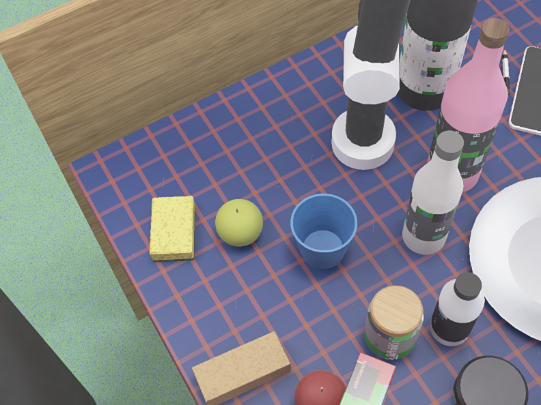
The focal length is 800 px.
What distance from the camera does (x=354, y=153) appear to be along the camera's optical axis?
3.693 feet

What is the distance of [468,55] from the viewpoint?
49.10 inches

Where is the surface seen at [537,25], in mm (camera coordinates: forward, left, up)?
(1271, -426, 283)

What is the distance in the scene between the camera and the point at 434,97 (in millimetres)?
1169

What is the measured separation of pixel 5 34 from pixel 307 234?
1.676 ft

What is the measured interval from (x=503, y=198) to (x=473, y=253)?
100 millimetres

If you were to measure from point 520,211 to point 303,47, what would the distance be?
58.0 centimetres

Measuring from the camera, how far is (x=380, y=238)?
1.10 metres

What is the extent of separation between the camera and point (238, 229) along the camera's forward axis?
1053 millimetres

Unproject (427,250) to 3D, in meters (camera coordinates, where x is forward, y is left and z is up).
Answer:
(1.071, -0.211, -0.065)

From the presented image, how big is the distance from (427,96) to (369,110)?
0.15 metres

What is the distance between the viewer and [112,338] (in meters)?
2.03

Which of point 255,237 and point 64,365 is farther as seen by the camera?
point 64,365

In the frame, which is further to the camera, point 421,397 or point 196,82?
point 196,82

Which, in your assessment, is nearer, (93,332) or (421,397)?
(421,397)

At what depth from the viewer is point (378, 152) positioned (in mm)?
1125

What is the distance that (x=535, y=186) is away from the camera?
3.643 feet
